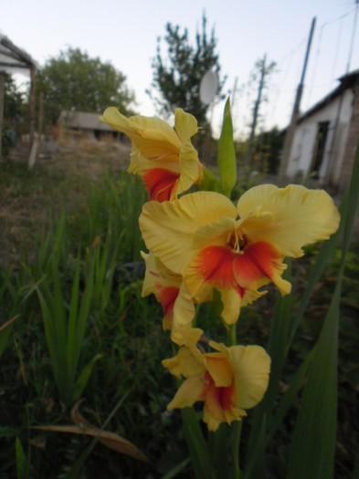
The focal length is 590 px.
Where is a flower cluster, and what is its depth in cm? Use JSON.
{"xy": [214, 258], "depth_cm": 31.4}
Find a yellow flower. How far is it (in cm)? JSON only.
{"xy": [237, 239], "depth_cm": 31.6}
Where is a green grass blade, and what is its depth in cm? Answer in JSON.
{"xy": [318, 406], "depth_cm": 32.1}
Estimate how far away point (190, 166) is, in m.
0.317
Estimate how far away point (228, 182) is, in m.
0.326
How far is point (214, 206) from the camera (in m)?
0.314
